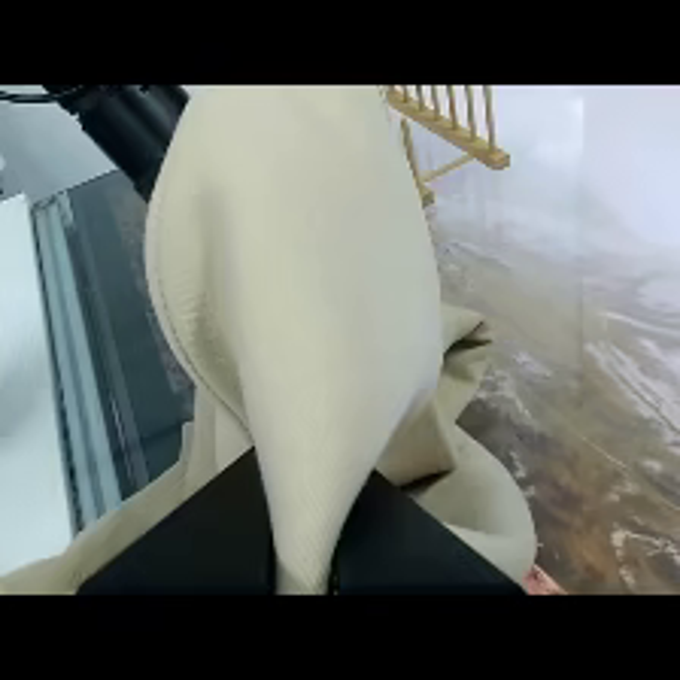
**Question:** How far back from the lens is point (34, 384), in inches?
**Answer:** It's about 29.5 inches away.

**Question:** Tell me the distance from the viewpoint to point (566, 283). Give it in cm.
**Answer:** About 64.6 centimeters from the camera.

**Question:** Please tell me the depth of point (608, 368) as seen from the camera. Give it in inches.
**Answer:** 22.0 inches.

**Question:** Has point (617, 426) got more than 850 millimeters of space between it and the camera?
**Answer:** no

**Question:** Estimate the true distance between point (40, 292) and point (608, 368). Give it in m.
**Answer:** About 0.674 meters apart.

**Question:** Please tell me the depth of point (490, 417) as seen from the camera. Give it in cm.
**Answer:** 55.5 centimeters.

